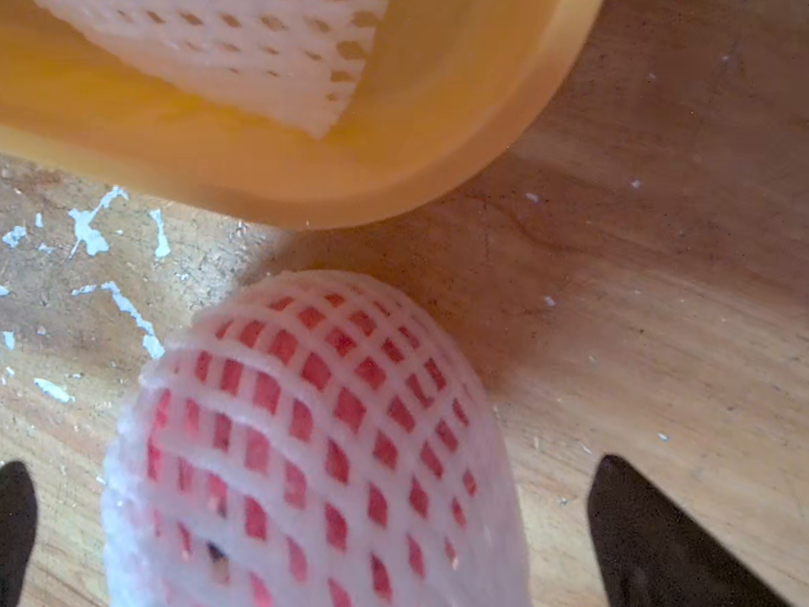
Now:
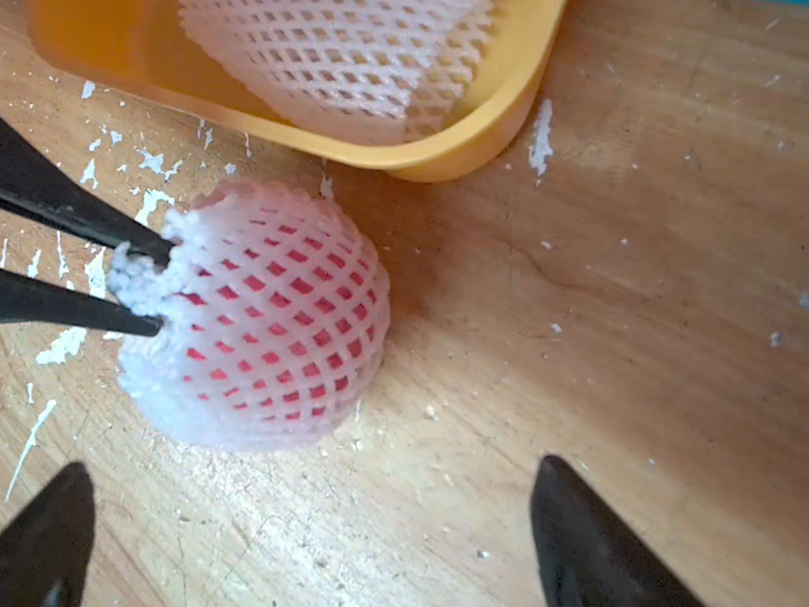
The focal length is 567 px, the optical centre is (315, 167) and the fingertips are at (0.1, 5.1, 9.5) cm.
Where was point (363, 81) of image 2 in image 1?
[253, 26]
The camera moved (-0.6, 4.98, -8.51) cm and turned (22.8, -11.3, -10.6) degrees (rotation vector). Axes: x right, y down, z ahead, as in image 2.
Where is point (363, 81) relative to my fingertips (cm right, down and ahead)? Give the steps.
In image 1: (253, 26)
Lens distortion: small
Corrected for the turn = (253, 26) rotated by (-22.8, 11.3, 10.6) degrees = (372, 256)
Shift in y = 256 − 81 = 175 px
Pixels from centre = 256 − 167 = 89 px
Depth = (focal length × move down − pixels from centre × move ahead) / shift = (567 × 4.98 − 89 × (-8.51)) / 175 = (2823.66 − (-757.39)) / 175 = 3581.05 / 175 = 20.5 cm
Right of the camera ≈ 1.7 cm
Down from the camera ≈ -2.9 cm
Offset = (right, down, depth) − fingertips = (1.7, -2.9, 20.5) − (0.1, 5.1, 9.5) = (1.6, -8.0, 11.0) cm
Would the fingertips close on that exact spot? no
